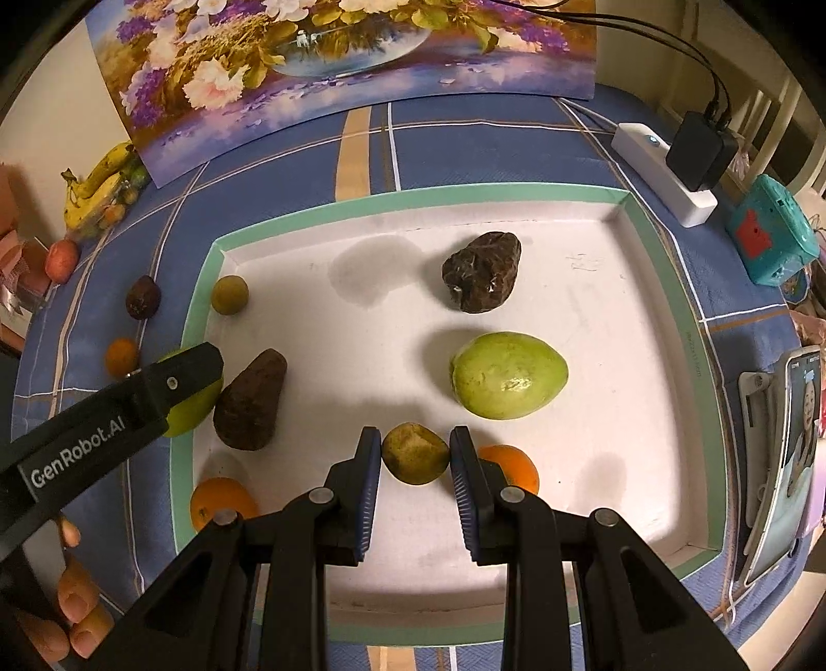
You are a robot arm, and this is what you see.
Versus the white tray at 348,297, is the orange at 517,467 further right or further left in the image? right
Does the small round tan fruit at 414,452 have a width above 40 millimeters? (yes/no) no
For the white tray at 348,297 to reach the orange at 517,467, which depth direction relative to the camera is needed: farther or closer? closer
